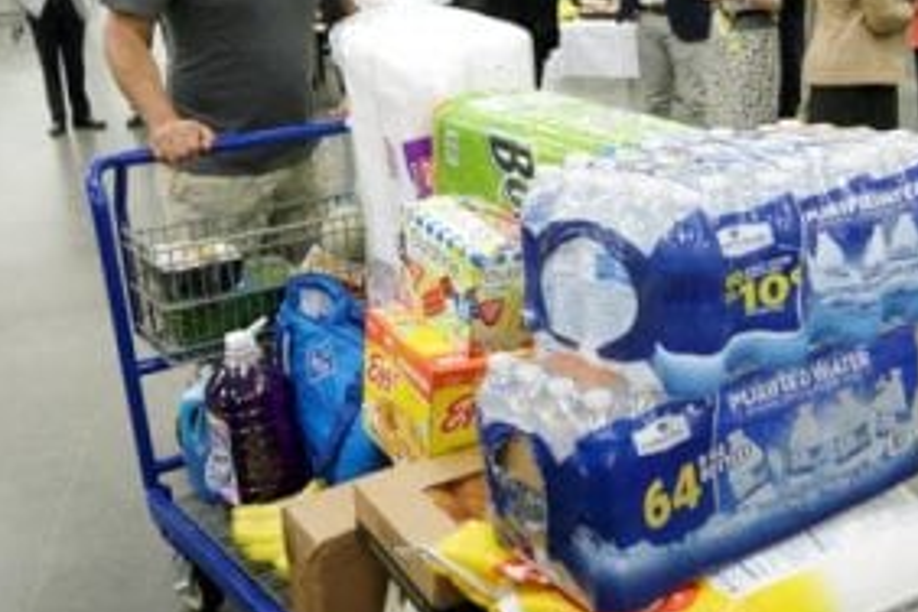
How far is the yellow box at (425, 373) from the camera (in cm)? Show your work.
Opposite edges: (399, 304), (399, 462)
True size ≈ 23.4 cm
Size in pixels = 462 - 304 = 158 px
Focal length ≈ 1140 px
Distance = focal length * true size / size in pixels = 1140 * 23.4 / 158 = 168.8 cm
